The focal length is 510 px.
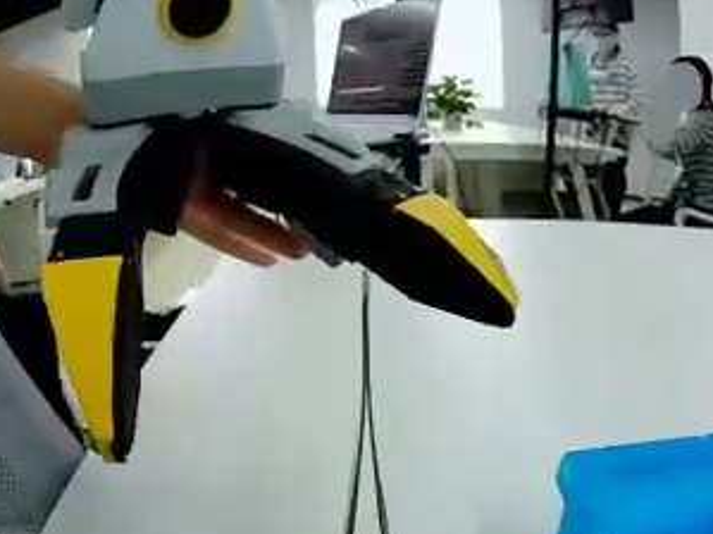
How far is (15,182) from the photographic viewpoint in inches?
113.60

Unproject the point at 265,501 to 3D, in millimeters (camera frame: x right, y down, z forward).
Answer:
(-44, 110, 218)

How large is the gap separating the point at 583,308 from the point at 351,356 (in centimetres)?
21.5

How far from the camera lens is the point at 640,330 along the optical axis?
0.37 m

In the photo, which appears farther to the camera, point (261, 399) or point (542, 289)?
point (542, 289)

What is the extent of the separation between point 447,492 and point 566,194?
222.9 centimetres

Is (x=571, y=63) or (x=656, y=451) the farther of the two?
(x=571, y=63)

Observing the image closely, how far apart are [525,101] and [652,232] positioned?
3.89m

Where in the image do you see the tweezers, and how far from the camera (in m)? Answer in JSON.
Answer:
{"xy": [366, 439], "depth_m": 0.260}

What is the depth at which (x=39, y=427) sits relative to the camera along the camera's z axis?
238 mm

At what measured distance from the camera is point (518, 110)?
4.15 m

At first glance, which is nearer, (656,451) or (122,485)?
(656,451)

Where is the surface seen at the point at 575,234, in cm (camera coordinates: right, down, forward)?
(29.4, -5.1, 63.7)

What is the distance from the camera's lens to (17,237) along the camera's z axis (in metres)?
2.96

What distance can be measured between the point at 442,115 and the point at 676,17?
2.87 metres

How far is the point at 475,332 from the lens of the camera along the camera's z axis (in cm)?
37.7

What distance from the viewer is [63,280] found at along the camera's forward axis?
0.11m

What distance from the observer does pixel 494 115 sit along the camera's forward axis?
420.3 cm
